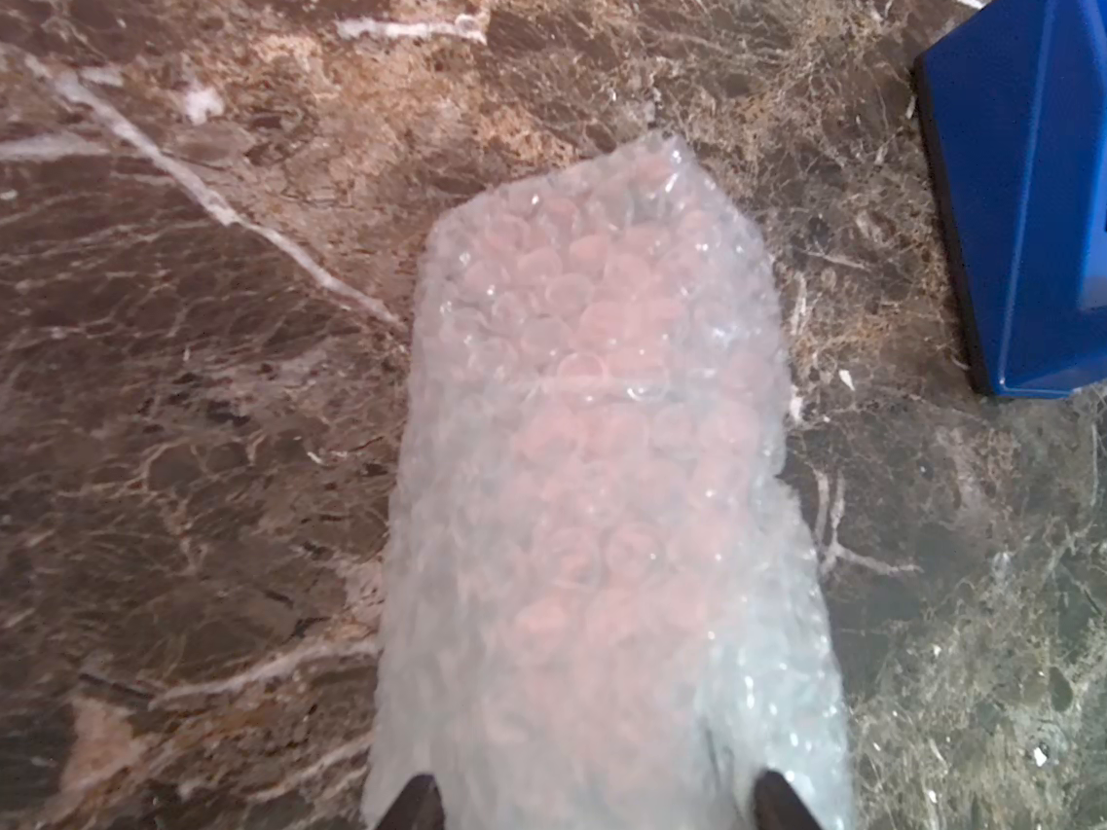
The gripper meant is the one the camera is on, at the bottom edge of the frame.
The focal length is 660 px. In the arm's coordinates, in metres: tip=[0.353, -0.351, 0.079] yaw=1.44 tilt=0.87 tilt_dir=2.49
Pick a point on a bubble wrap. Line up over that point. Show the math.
Bubble wrap: pixel (643, 728)
Where the gripper would land: (592, 807)
Gap right in the picture ≈ 0.002 m
Gap up in the picture ≈ 0.011 m
Picture right, in the arm's axes = (cos(yaw), sin(yaw)) = (cos(1.44), sin(1.44)) = (0.130, 0.991)
Picture up, in the arm's axes = (-sin(yaw), cos(yaw)) = (-0.991, 0.130)
Move = gap right * picture right + gap up * picture up = 0.002 * (0.130, 0.991) + 0.011 * (-0.991, 0.130) = (-0.011, 0.003) m
New position = tip + move = (0.353, -0.351) + (-0.011, 0.003) = (0.342, -0.348) m
Length of the move = sqrt((-0.011)^2 + 0.003^2) = 0.011 m
Lined up already (within 0.02 m)? 0.011 < 0.02, so yes
